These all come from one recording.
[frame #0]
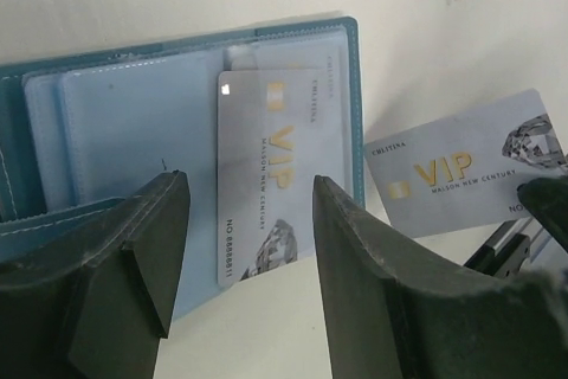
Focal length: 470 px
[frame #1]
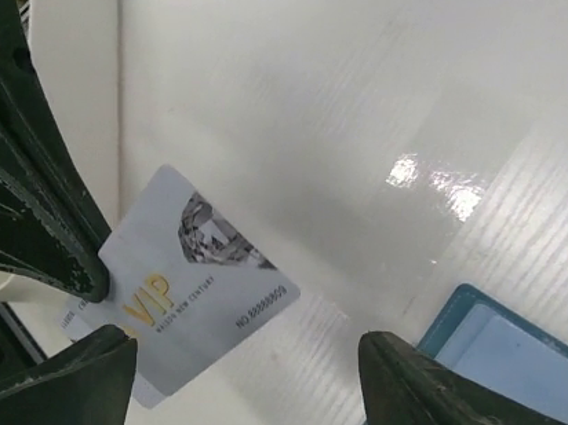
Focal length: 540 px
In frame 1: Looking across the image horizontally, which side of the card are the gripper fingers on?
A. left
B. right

B

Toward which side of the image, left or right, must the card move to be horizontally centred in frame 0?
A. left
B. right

A

